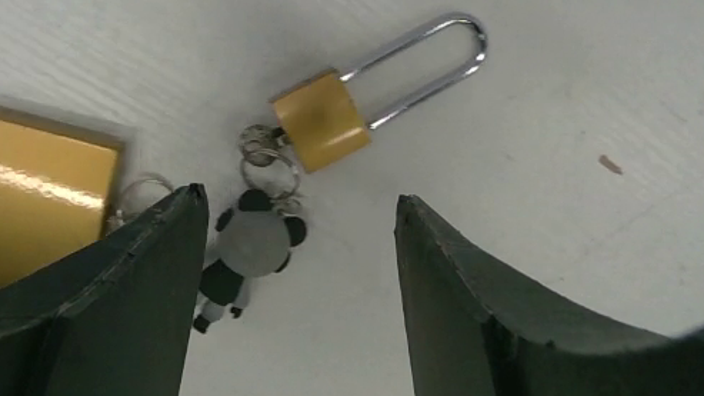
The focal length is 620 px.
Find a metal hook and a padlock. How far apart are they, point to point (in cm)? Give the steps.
Metal hook: pixel (454, 19), depth ≈ 22.1 cm
Padlock: pixel (329, 132), depth ≈ 21.6 cm
Offset across the image ≈ 6.0 cm
Depth offset = 22.1 - 21.6 = 0.5 cm
Total distance = √(offset across the image² + depth offset²) = √(6.0² + 0.5²) = 6.0 cm
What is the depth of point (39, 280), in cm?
8.9
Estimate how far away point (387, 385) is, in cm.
26.4
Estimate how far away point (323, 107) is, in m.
0.214
